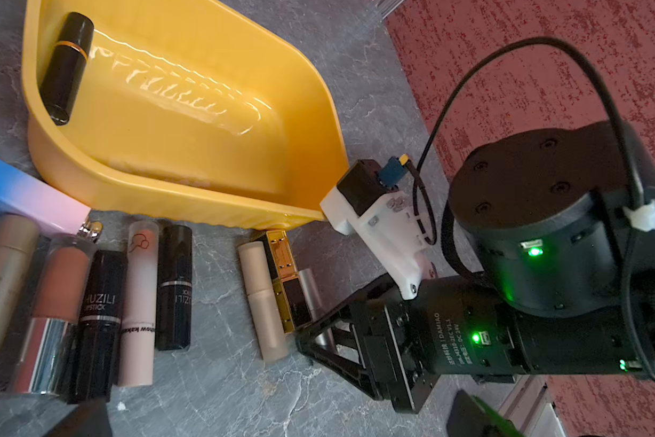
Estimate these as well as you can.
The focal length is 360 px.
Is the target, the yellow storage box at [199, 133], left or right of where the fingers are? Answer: Looks like left.
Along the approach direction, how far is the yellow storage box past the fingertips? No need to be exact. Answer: 0.24 m more.
